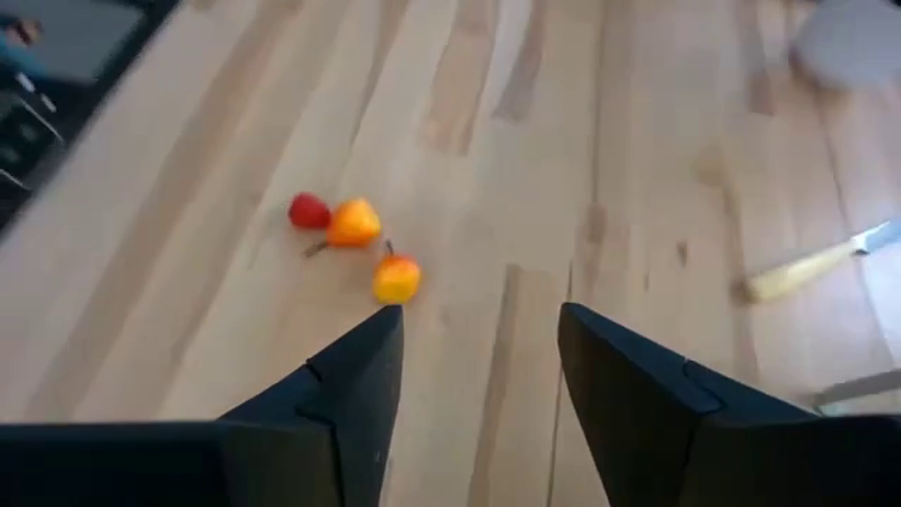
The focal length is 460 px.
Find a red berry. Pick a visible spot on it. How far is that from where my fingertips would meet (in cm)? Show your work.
Where the fingertips would meet: pixel (492, 328), depth ≈ 10.9 cm
Red berry: pixel (307, 211), depth ≈ 29.9 cm
Ahead = object depth − fingertip depth = 29.9 − 10.9 = 19.0 cm
Right of the fingertips ≈ -10.2 cm
Down from the fingertips ≈ -4.3 cm
Total distance = √(ahead² + right² + down²) = √(19.0² + (-10.2)² + (-4.3)²) = 22.0 cm
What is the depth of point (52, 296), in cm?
27.4
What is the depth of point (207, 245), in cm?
29.9
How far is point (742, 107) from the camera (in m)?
0.414
